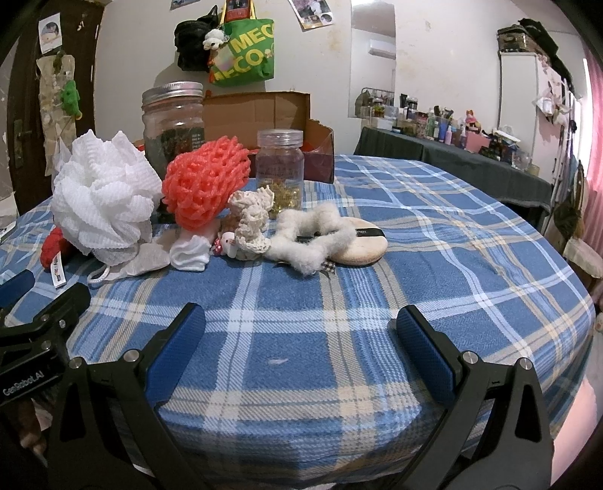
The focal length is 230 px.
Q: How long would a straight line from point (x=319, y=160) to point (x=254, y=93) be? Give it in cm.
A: Around 30.5 cm, point to point.
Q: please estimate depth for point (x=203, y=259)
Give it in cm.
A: 14.0 cm, roughly.
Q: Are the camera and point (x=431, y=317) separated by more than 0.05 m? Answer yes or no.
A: Yes.
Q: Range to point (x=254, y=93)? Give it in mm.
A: The camera is 439 mm from point (x=254, y=93).
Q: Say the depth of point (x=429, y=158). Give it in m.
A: Maybe 0.695 m.
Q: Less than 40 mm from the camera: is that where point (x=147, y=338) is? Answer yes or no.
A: No.
